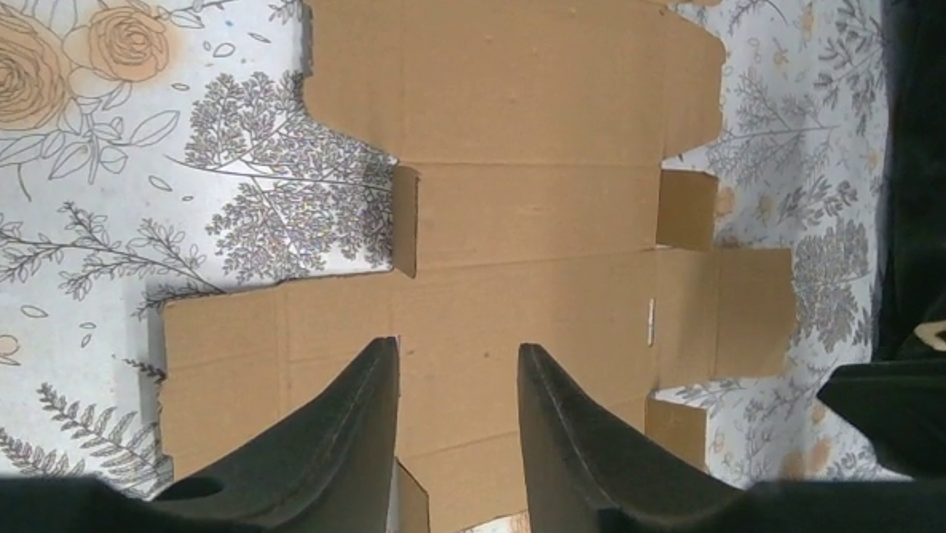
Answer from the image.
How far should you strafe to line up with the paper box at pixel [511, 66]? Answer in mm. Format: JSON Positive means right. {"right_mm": 22}
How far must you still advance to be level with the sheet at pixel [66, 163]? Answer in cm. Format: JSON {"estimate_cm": 10.0}
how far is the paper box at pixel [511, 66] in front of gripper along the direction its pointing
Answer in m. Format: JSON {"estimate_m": 0.213}
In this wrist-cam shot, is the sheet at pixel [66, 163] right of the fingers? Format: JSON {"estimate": false}
